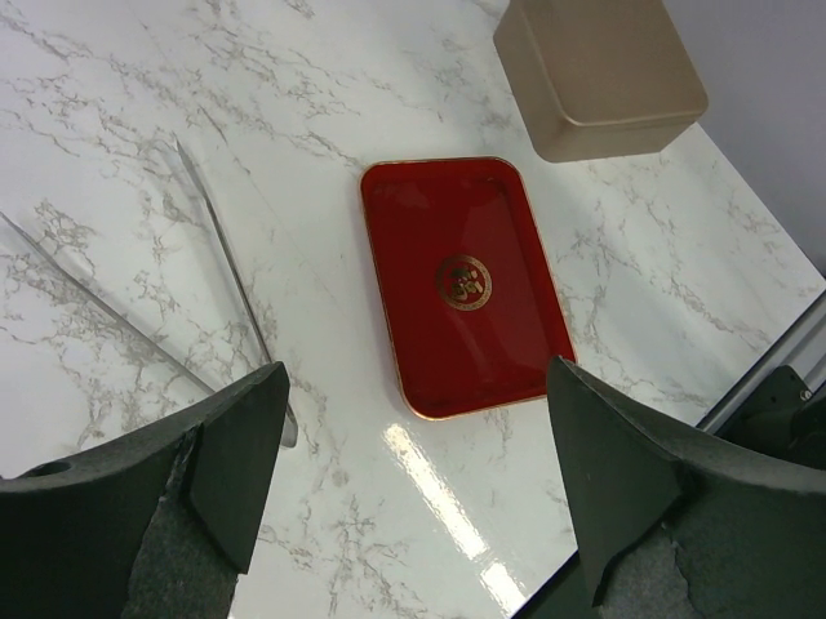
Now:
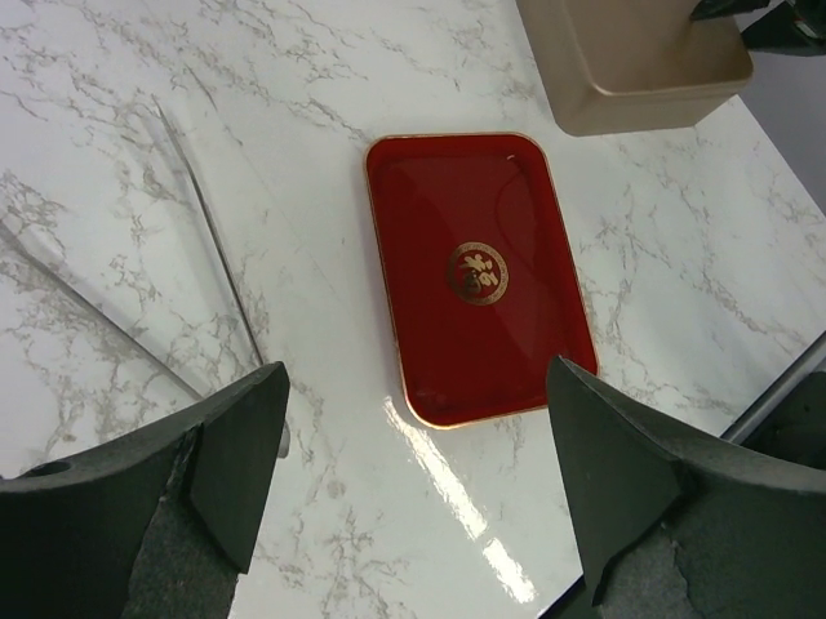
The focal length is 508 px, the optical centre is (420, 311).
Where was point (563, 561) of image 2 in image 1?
[552, 542]
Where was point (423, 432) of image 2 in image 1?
[419, 424]
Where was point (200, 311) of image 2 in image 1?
[215, 320]
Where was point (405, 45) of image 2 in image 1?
[393, 84]
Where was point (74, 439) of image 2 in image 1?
[102, 435]
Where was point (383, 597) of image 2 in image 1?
[386, 578]
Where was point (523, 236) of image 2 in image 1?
[504, 248]
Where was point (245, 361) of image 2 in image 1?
[256, 363]
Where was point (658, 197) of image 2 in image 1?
[627, 212]
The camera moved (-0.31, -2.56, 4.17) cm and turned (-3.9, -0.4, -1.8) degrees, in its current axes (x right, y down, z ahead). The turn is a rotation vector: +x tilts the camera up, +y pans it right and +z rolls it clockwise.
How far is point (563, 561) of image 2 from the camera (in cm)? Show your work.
Same point in image 1: (552, 542)
Lens distortion: small
Corrected for the turn = (552, 542) rotated by (3.9, 0.4, 1.8) degrees = (545, 506)
Parallax in y = 506 - 561 = -55 px
Pixels from centre = 506 - 311 = 195 px
Depth = (focal length * move down - pixels from centre * move ahead) / parallax = (508 * (-2.56) - 195 * 4.17) / (-55) = (-1300.48 - 813.15) / (-55) = -2113.63 / (-55) = 38.4 cm
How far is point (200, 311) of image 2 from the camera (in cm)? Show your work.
Same point in image 1: (215, 320)
Lens distortion: small
Corrected for the turn = (215, 320) rotated by (3.9, 0.4, 1.8) degrees = (219, 279)
Parallax in y = 279 - 311 = -32 px
Pixels from centre = 279 - 311 = -32 px
Depth = (focal length * move down - pixels from centre * move ahead) / parallax = (508 * (-2.56) - (-32) * 4.17) / (-32) = (-1300.48 - (-133.44)) / (-32) = -1167.04 / (-32) = 36.5 cm
